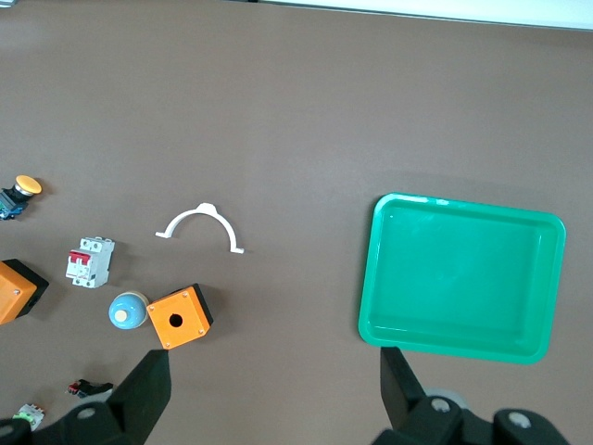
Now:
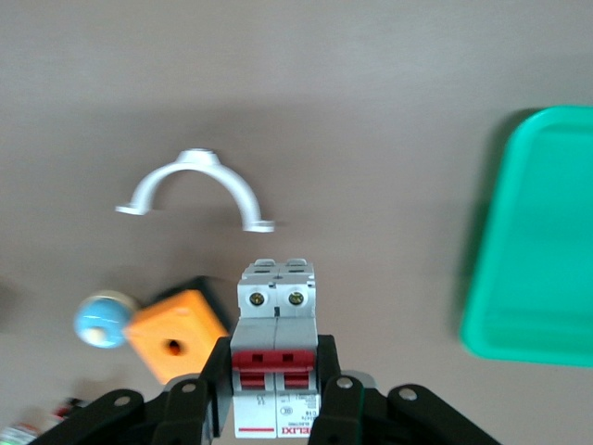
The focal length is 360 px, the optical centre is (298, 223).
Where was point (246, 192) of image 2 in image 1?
[230, 230]
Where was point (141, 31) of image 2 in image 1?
[187, 142]
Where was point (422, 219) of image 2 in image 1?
[332, 253]
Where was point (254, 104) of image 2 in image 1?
[241, 182]
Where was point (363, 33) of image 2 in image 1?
[300, 153]
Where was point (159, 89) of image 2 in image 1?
[191, 171]
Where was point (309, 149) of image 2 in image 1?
[269, 209]
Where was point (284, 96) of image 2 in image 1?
[258, 180]
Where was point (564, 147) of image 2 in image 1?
[406, 217]
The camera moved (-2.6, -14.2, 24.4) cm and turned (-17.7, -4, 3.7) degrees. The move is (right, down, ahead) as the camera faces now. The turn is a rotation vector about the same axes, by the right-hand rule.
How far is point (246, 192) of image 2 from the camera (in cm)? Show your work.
Same point in image 1: (230, 230)
Lens distortion: small
Corrected for the turn = (230, 230) rotated by (17.7, 4, -3.7) degrees = (251, 120)
Shift in y = 120 − 192 = -72 px
Pixels from centre = 120 − 223 = -103 px
Depth = (focal length × move down − pixels from centre × move ahead) / shift = (360 × (-14.2) − (-103) × 24.4) / (-72) = (-5112 − (-2513.2)) / (-72) = -2598.8 / (-72) = 36.1 cm
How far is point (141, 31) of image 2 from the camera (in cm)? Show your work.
Same point in image 1: (187, 142)
Lens distortion: small
Corrected for the turn = (187, 142) rotated by (17.7, 4, -3.7) degrees = (193, 23)
Shift in x = 193 − 141 = 52 px
Pixels from centre = 193 − 298 = -105 px
Depth = (focal length × move right − pixels from centre × move ahead) / shift = (360 × (-2.6) − (-105) × 24.4) / 52 = (-936 − (-2562)) / 52 = 1626 / 52 = 31.3 cm
